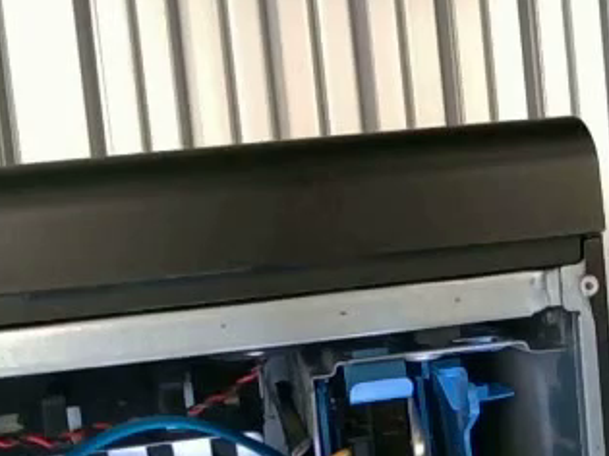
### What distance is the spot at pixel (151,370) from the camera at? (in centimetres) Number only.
24.1

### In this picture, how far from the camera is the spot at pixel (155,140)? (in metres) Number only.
0.349

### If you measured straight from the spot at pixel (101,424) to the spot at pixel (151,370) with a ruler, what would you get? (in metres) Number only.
0.026

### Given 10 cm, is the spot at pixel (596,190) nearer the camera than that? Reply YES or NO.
NO

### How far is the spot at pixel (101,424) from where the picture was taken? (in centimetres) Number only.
22.1

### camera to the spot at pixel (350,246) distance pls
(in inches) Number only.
7.0

